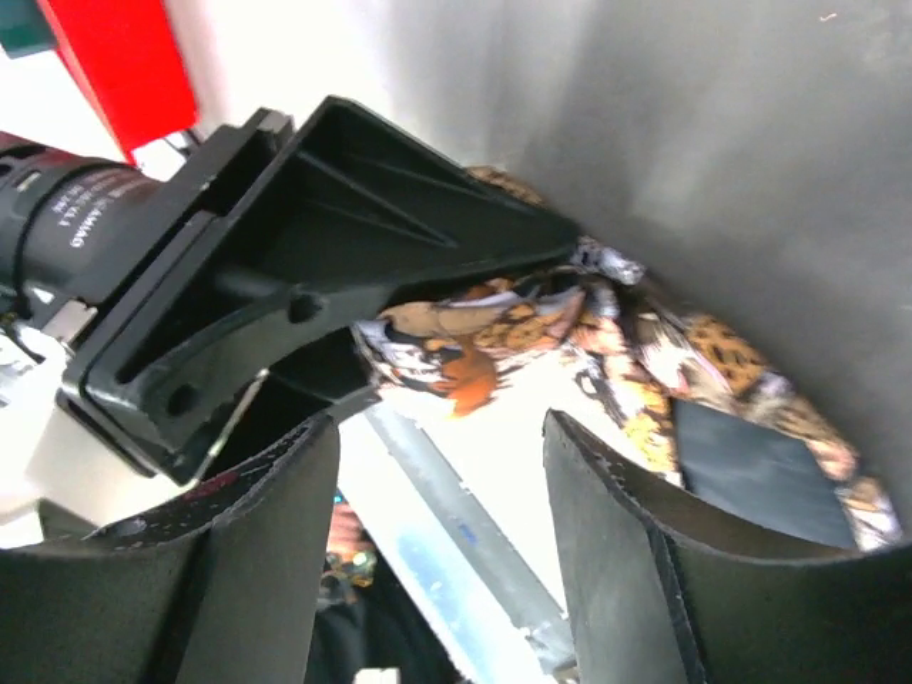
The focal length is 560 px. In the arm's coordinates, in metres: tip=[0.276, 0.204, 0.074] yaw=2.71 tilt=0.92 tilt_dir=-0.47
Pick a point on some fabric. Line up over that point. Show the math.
Fabric: pixel (634, 349)
Going straight down, the gripper lands at: (467, 406)
Error right in the image ≈ 0.015 m
Error up in the image ≈ 0.004 m
Image right, in the arm's axes = (cos(yaw), sin(yaw)) = (cos(2.71), sin(2.71)) = (-0.908, 0.418)
Image up, in the arm's axes = (-sin(yaw), cos(yaw)) = (-0.418, -0.908)
Move = error right × image right + error up × image up = 0.015 × (-0.908, 0.418) + 0.004 × (-0.418, -0.908) = (-0.015, 0.003) m
Target = tip + move = (0.276, 0.204) + (-0.015, 0.003) = (0.261, 0.207) m
Length of the move = √((-0.015)² + 0.003²) = 0.015 m
Lined up already (within 0.02 m)? 0.015 < 0.02, so yes
